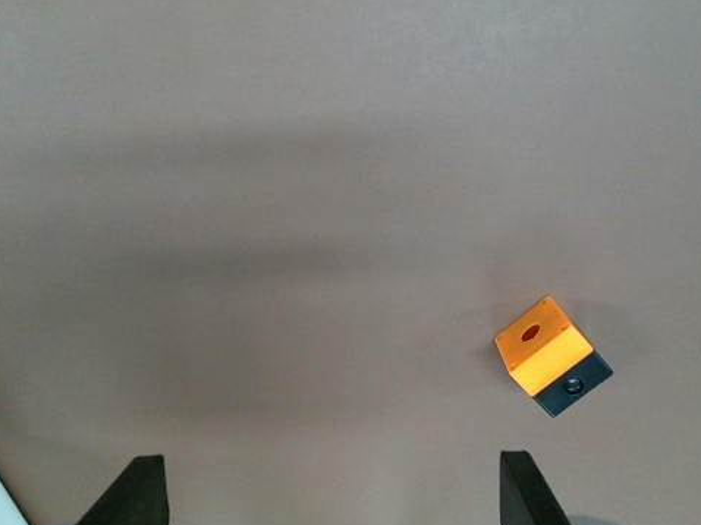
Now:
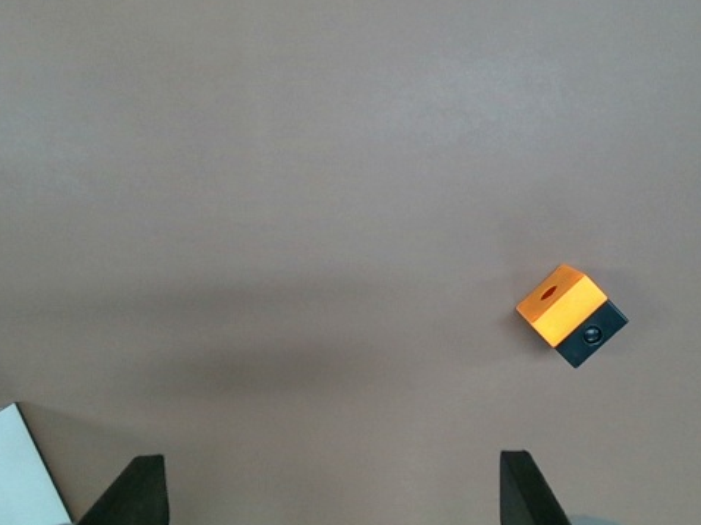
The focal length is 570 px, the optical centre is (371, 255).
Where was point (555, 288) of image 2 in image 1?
[537, 328]
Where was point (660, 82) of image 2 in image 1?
[676, 101]
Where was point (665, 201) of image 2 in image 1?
[665, 233]
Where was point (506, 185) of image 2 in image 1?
[492, 211]
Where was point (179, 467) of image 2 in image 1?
hidden
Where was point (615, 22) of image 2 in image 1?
[631, 28]
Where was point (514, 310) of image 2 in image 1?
[492, 341]
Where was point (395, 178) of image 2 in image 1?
[368, 199]
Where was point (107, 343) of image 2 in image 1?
[57, 363]
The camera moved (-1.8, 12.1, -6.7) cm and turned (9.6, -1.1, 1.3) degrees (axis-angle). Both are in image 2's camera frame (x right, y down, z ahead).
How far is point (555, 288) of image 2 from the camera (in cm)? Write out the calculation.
In image 1: (537, 328)
Lens distortion: small
Without the rotation = (537, 328) rotated by (-9.6, 1.1, -1.3) degrees = (558, 425)
Parallax in y = 425 - 288 = 137 px
Pixels from centre = 425 - 255 = 170 px
Depth = (focal length * move down - pixels from centre * move ahead) / parallax = (570 * 12.1 - 170 * (-6.7)) / 137 = (6897 - (-1139)) / 137 = 8036 / 137 = 58.7 cm
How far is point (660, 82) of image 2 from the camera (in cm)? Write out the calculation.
In image 1: (676, 101)
Lens distortion: small
Without the rotation = (676, 101) rotated by (-9.6, 1.1, -1.3) degrees = (678, 192)
Parallax in y = 192 - 82 = 110 px
Pixels from centre = 192 - 255 = -63 px
Depth = (focal length * move down - pixels from centre * move ahead) / parallax = (570 * 12.1 - (-63) * (-6.7)) / 110 = (6897 - 422.1) / 110 = 6474.9 / 110 = 58.9 cm
